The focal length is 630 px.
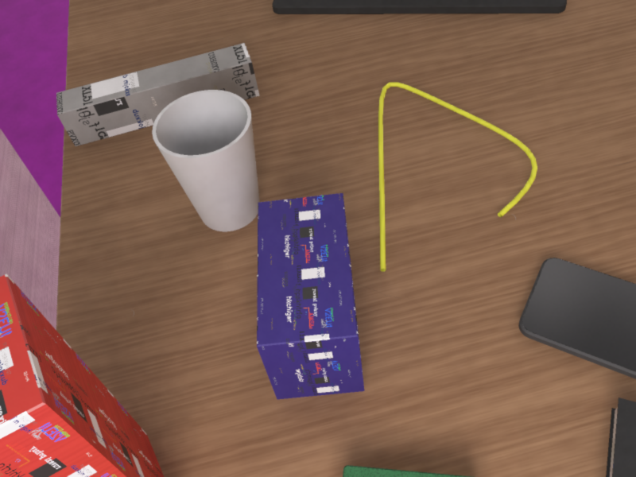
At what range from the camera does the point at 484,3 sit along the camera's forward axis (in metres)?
0.73

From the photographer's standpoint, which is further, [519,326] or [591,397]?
[519,326]

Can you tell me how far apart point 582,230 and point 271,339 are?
0.965 ft

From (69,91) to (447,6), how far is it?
17.12 inches

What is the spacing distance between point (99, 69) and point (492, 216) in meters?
0.49

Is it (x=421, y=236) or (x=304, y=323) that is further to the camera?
(x=421, y=236)

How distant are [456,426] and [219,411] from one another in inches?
6.82

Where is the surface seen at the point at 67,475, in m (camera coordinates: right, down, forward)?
(-0.119, 0.113, 0.298)

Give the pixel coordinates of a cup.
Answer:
(218, 172)

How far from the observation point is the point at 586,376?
453mm

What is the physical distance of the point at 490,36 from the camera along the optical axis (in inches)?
27.90

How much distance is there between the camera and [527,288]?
50.3 centimetres

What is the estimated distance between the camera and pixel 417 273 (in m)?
0.52

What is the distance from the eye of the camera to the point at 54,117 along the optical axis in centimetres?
220.9

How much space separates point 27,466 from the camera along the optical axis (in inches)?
10.85

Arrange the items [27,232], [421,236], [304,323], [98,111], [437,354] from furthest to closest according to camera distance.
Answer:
[27,232]
[98,111]
[421,236]
[437,354]
[304,323]

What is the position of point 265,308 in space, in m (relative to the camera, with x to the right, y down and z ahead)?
(-0.035, 0.046, 0.418)

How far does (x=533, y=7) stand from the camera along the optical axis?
0.72m

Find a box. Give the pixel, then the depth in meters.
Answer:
[307,298], 0.419 meters
